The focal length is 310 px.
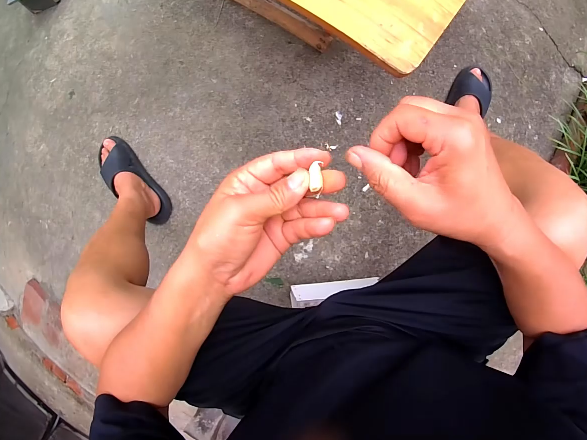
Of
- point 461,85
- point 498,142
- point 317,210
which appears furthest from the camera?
point 461,85

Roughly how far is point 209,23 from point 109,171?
0.450 m

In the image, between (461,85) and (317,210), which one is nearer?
(317,210)

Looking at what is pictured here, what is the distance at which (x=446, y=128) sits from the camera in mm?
171

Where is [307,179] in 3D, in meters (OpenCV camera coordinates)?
(0.011, -0.032, 0.241)

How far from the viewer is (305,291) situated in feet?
2.436

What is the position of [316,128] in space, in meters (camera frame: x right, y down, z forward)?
(0.053, -0.218, 0.709)

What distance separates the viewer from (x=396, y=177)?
0.674ft

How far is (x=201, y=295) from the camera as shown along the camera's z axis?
256 millimetres

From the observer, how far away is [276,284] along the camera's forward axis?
0.799 meters

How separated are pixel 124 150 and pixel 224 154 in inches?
10.72

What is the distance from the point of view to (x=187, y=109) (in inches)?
27.79

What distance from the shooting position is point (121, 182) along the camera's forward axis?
2.137 feet

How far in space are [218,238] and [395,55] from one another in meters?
0.195

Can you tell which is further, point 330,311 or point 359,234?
point 359,234

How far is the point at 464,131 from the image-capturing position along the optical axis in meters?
0.168

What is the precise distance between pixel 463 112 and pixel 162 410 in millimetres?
428

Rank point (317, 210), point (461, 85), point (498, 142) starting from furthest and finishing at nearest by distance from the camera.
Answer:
point (461, 85) → point (498, 142) → point (317, 210)

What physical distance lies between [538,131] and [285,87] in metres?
0.767

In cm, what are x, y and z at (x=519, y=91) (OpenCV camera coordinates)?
(65.1, -36.9, 65.4)

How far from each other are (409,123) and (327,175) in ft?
0.262

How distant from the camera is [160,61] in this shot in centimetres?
67.5
